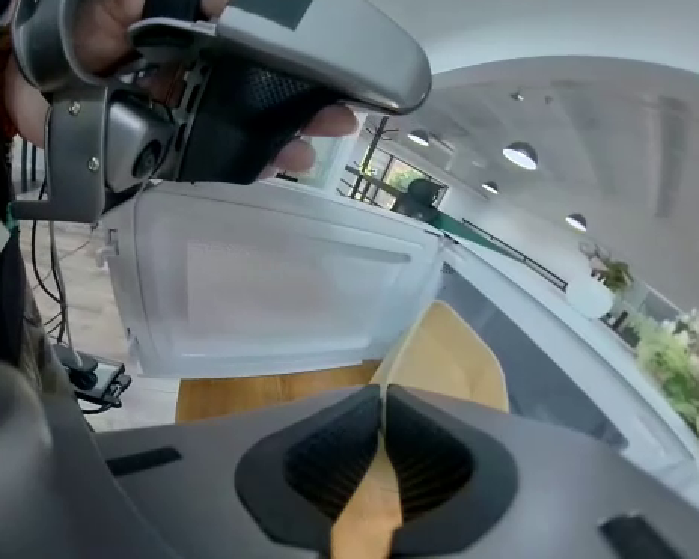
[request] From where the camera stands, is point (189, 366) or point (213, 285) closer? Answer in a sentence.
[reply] Pretty sure it's point (213, 285).
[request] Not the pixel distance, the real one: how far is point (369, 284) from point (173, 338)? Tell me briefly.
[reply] 24.2 cm
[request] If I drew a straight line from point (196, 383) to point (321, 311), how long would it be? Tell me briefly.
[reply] Best guess: 19.6 cm.
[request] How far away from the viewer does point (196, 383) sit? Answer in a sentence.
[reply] The camera is 26.5 cm from point (196, 383).
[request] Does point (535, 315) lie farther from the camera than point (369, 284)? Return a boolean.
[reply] false
